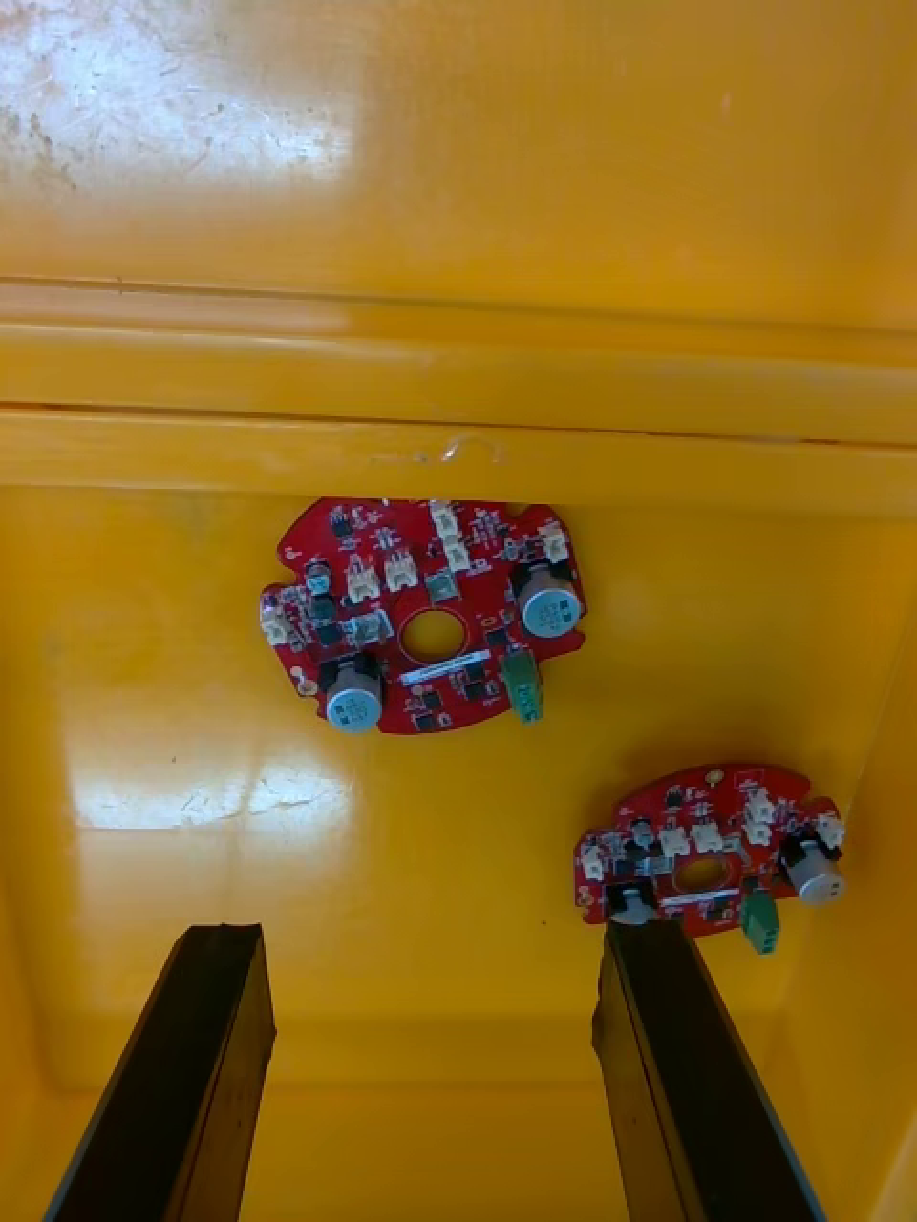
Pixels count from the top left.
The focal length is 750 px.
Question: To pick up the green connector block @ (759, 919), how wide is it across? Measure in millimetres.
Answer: 13

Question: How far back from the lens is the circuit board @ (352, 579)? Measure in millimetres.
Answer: 210

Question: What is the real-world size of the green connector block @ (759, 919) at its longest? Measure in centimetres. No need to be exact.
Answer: 2

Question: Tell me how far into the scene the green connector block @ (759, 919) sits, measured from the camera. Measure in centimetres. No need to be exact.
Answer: 27

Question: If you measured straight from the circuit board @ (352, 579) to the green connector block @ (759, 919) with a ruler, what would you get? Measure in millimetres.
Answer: 194

